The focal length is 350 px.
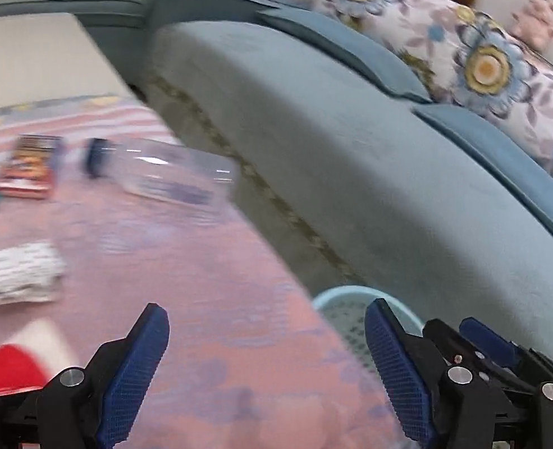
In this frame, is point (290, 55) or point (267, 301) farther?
point (290, 55)

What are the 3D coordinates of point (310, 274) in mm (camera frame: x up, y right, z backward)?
(-108, 75, -749)

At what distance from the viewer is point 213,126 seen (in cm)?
88.1

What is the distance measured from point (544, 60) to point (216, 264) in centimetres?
117.7

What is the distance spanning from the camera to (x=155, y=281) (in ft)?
0.90

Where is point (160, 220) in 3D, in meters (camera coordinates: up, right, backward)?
(0.003, -0.113, -0.326)

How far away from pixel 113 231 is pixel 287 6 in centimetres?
122.5

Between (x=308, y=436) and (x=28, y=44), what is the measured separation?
2.822 ft

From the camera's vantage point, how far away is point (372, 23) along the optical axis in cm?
103.3

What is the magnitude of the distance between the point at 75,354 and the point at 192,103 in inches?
33.59

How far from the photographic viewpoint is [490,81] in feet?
2.79

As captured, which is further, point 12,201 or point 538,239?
point 538,239

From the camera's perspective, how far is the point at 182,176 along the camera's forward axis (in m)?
0.32

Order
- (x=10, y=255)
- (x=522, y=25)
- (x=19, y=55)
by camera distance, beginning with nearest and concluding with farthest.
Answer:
(x=10, y=255)
(x=19, y=55)
(x=522, y=25)

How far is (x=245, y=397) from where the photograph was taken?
0.23 metres

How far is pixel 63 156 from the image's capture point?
1.100 feet

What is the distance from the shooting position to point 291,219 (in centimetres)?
74.9

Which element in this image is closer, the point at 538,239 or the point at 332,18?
the point at 538,239

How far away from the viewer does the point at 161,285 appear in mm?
274

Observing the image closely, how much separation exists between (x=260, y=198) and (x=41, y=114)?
52.6 cm

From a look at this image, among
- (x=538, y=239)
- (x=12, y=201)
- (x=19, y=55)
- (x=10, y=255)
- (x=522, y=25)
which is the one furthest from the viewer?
(x=522, y=25)

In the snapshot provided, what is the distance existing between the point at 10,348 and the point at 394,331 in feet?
0.71

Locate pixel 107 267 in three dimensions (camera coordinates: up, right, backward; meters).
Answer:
(-0.037, -0.142, -0.265)
